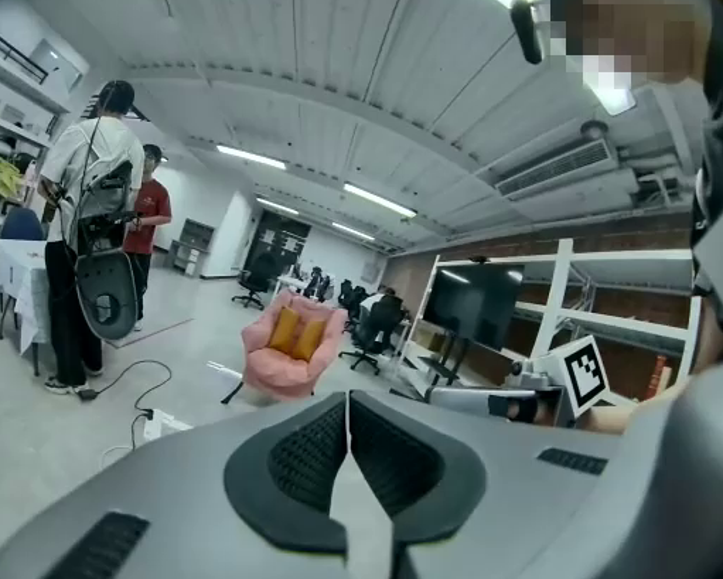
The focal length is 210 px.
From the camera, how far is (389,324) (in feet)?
9.235

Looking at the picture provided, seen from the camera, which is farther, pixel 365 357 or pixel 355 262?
pixel 355 262

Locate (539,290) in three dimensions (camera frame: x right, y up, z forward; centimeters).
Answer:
(195.8, -1.4, 197.5)

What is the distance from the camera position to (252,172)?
4.120 metres

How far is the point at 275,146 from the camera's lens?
2929 millimetres

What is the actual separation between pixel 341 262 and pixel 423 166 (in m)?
3.058

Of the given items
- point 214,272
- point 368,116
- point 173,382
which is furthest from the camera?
point 214,272

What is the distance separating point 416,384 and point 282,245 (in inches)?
167.08

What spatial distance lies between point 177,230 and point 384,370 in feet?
17.909

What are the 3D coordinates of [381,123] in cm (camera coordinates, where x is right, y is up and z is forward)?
(21.4, 162.6, 178.1)

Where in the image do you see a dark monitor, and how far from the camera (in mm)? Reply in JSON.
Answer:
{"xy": [474, 306], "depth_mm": 1822}

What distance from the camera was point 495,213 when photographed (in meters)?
2.868

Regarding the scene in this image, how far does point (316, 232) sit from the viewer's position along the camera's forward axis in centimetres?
494.7

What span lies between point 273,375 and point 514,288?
1.836 meters

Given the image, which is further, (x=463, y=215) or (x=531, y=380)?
(x=463, y=215)

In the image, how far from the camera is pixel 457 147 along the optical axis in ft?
6.451

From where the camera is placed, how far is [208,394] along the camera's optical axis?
119.9 centimetres

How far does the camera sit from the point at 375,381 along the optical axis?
2632mm
